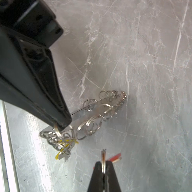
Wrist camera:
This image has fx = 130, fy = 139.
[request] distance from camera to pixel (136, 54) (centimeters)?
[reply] 33
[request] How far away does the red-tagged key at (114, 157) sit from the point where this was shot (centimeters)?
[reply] 25
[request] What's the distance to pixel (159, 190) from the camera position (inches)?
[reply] 9
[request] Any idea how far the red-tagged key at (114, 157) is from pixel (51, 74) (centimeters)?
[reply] 19
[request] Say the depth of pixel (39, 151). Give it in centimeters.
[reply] 26
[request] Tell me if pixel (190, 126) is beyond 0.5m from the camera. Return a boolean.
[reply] false
